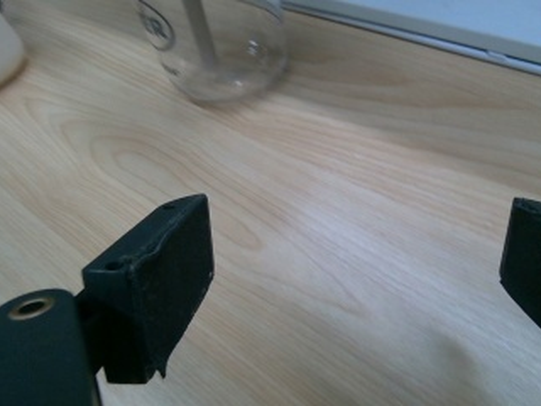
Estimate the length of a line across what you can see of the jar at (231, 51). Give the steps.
True size ≈ 6.8 cm
Opposite edges: (156, 51), (286, 51)
Size in pixels = 286 − 156 = 130 px
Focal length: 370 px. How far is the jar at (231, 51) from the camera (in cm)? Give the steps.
Depth = focal length × true size ÷ size in pixels = 370 × 6.8 ÷ 130 = 19.4 cm
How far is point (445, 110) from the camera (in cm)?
19.1
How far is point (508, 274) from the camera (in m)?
0.091
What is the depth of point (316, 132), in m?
0.189
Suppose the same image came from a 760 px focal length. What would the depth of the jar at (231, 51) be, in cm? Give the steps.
Depth = focal length × true size ÷ size in pixels = 760 × 6.8 ÷ 130 = 39.8 cm
